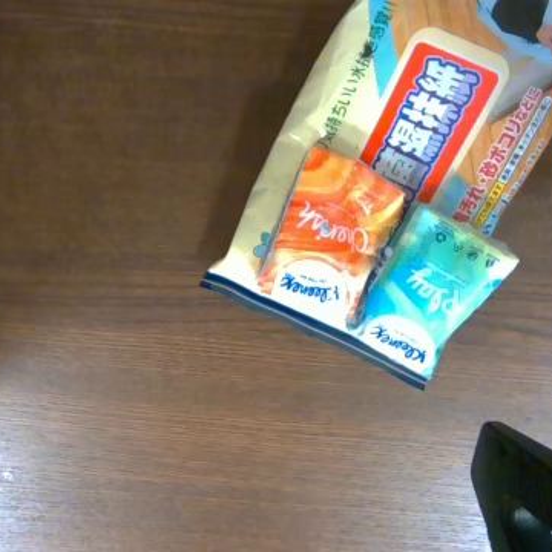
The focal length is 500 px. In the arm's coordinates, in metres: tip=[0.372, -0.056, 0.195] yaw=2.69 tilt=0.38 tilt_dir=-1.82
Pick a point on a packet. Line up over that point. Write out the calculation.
Packet: pixel (448, 267)
Spot straight below the gripper: (257, 311)
Offset right in the image ~ 0.089 m
Offset up in the image ~ 0.028 m
Image right, in the arm's axes = (cos(yaw), sin(yaw)) = (cos(2.69), sin(2.69)) = (-0.900, 0.436)
Image up, in the arm's axes = (-sin(yaw), cos(yaw)) = (-0.436, -0.900)
Move = offset right * image right + offset up * image up = 0.089 * (-0.900, 0.436) + 0.028 * (-0.436, -0.900) = (-0.092, 0.014) m
Target = tip + move = (0.372, -0.056) + (-0.092, 0.014) = (0.280, -0.042) m
Distance to move = sqrt((-0.092)**2 + 0.014**2) = 0.093 m
Lined up before moving (within 0.02 m)? 0.093 >= 0.02, so no
